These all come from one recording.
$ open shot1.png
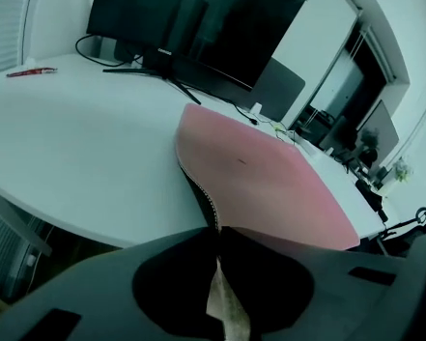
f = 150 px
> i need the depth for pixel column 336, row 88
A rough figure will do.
Somewhere near 90 centimetres.
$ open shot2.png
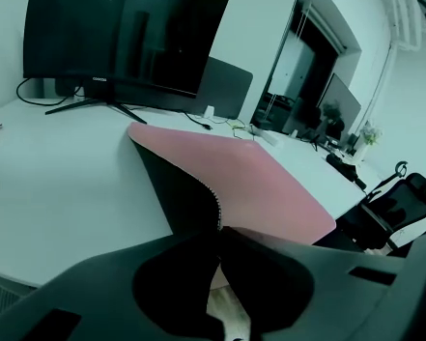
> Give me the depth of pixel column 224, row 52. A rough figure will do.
Approximately 66 centimetres.
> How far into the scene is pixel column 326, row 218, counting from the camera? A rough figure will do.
Around 29 centimetres.
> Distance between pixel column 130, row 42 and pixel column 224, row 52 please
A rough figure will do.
Close to 56 centimetres.
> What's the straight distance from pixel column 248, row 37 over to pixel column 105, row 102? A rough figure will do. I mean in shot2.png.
Just about 83 centimetres.
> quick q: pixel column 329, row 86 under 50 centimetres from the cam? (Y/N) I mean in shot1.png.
N
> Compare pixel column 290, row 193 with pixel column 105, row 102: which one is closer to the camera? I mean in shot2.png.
Should be pixel column 290, row 193.
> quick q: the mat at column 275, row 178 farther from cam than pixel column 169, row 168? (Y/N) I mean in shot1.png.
Y
